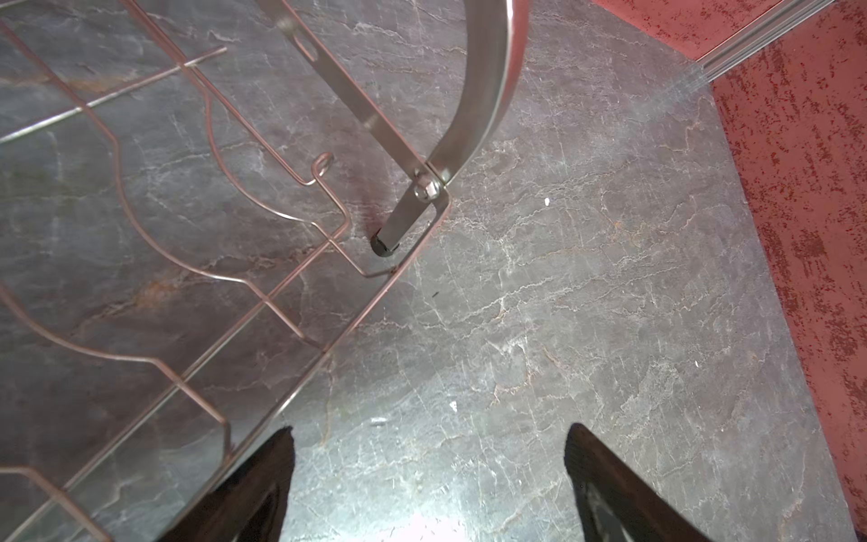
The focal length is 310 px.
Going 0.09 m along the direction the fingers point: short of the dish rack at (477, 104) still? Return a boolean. False
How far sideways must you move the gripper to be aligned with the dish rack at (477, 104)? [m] It comes to 0.016 m to the right.
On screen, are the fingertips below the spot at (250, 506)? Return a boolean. False.
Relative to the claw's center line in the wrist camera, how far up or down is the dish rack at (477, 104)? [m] Go 0.088 m up.
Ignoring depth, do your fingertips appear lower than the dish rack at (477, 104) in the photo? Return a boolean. True.
